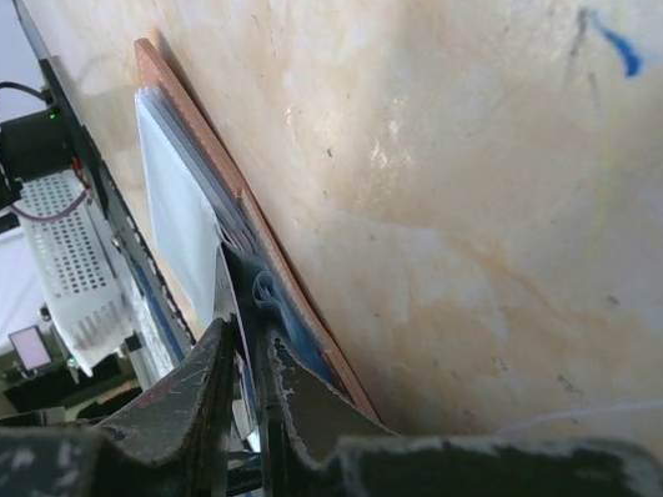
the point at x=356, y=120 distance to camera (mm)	78
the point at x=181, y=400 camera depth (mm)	85
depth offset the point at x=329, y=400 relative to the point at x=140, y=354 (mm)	-818
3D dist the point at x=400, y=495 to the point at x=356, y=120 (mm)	56
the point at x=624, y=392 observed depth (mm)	56
